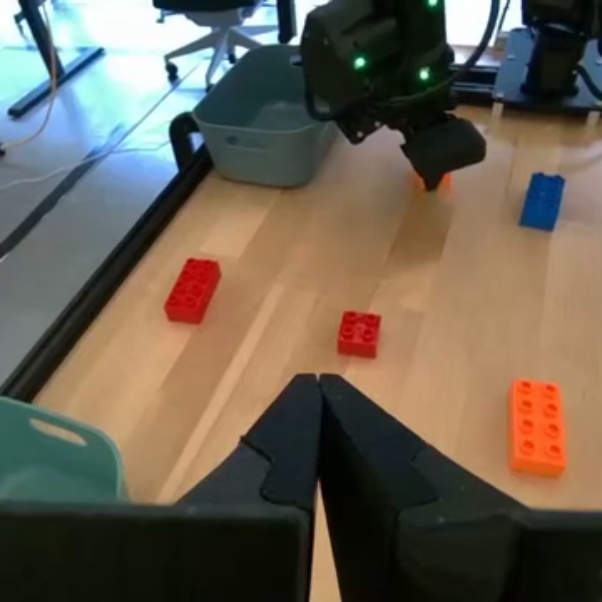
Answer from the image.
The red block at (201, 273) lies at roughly 517 mm from the camera.
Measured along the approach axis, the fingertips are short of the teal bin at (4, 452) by 237 mm.
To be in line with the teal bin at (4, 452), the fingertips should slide 204 mm to the left.
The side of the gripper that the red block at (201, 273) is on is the left.
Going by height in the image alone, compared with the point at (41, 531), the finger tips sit higher.
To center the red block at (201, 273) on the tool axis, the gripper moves 75 mm to the left and 91 mm down.
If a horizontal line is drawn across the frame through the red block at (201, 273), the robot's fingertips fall below it.
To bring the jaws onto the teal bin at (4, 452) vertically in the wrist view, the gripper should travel 179 mm down.
